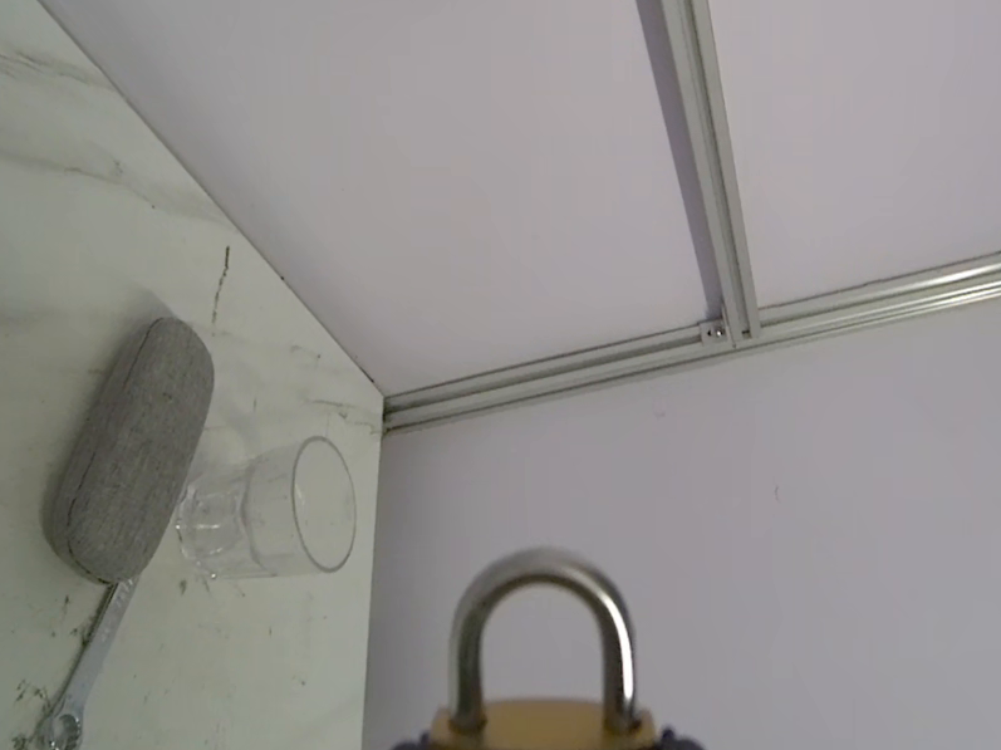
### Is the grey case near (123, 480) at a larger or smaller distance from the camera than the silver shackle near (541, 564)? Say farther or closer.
Farther

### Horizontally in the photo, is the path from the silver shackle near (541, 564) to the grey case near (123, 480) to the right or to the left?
Left

